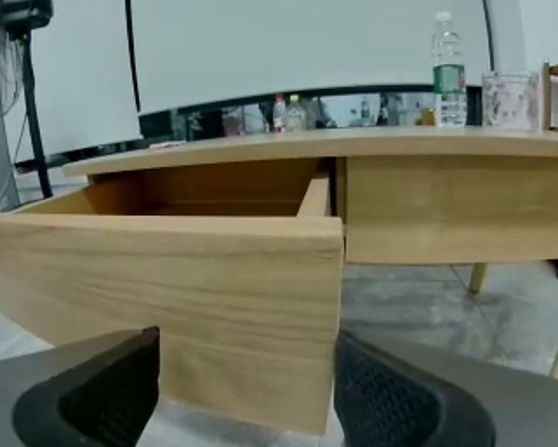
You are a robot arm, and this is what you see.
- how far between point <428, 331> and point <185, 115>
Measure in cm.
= 134.2
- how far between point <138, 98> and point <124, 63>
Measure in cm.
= 23.2
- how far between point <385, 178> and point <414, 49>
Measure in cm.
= 106.8
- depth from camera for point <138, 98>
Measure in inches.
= 48.3
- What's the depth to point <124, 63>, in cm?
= 116.6
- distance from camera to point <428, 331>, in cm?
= 59.9
